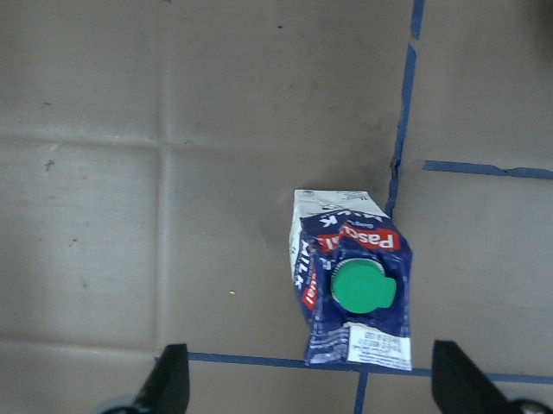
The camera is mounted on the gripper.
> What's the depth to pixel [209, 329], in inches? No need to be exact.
18 inches
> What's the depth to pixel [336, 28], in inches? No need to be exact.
15 inches
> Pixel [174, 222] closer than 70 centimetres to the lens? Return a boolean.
true
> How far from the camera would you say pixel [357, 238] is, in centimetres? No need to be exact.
26 centimetres
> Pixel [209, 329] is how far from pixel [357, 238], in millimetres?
263 millimetres
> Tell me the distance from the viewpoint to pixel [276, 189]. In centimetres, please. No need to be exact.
41 centimetres
